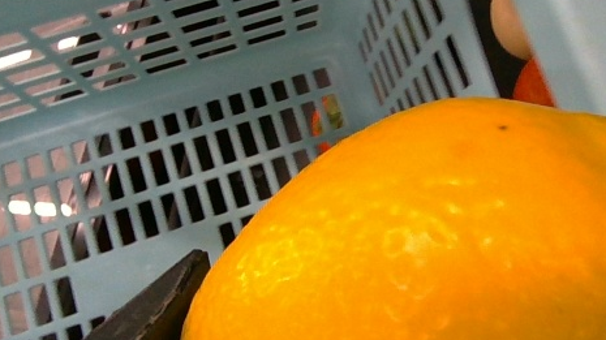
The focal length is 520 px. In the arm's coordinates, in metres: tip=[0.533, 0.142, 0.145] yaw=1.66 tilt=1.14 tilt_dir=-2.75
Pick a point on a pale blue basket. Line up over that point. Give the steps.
Pale blue basket: pixel (141, 30)
Going straight down, the gripper lands at: (404, 269)
Gap right in the picture ≈ -0.147 m
Gap up in the picture ≈ 0.144 m
Picture right, in the arm's axes = (cos(yaw), sin(yaw)) = (cos(1.66), sin(1.66)) = (-0.089, 0.996)
Picture up, in the arm's axes = (-sin(yaw), cos(yaw)) = (-0.996, -0.089)
Move = gap right * picture right + gap up * picture up = -0.147 * (-0.089, 0.996) + 0.144 * (-0.996, -0.089) = (-0.130, -0.159) m
New position = tip + move = (0.533, 0.142) + (-0.130, -0.159) = (0.403, -0.017) m
Length of the move = sqrt((-0.130)^2 + (-0.159)^2) = 0.205 m
Lined up already (within 0.02 m)? 0.205 >= 0.02, so no
